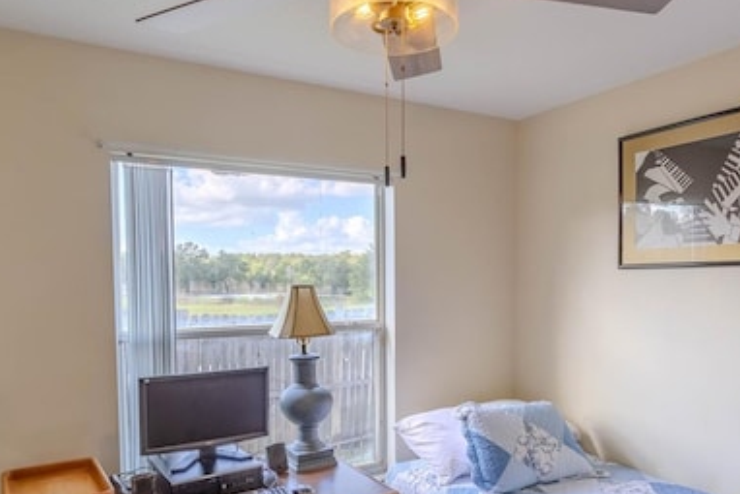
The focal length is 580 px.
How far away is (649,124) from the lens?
9.02ft

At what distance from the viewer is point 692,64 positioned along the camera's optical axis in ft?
8.50

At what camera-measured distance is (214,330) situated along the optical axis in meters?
2.63

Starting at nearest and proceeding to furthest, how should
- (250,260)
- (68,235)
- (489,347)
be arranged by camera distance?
(68,235)
(250,260)
(489,347)

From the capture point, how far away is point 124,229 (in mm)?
2457

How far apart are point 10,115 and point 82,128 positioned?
0.23 metres

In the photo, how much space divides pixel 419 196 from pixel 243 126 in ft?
3.22

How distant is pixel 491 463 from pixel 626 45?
5.95ft

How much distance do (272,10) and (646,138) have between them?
1779 mm

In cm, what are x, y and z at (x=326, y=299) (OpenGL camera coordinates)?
(-22, -27, -296)

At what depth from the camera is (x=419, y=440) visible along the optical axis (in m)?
2.77

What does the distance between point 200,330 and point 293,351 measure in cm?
46

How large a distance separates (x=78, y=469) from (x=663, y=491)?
2343 millimetres

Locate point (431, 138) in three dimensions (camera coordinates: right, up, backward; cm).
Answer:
(34, 57, -320)

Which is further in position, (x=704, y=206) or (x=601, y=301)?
(x=601, y=301)

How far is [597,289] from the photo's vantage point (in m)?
2.97

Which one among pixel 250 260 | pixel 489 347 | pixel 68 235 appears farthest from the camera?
pixel 489 347

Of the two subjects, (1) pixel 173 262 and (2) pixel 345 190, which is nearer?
(1) pixel 173 262

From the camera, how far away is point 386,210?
10.2 ft

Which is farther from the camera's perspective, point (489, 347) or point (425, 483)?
point (489, 347)

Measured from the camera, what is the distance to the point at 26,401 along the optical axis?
220 centimetres

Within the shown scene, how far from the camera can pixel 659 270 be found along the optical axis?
2678 mm

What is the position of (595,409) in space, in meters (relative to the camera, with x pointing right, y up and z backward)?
(1.19, -0.86, -2.94)
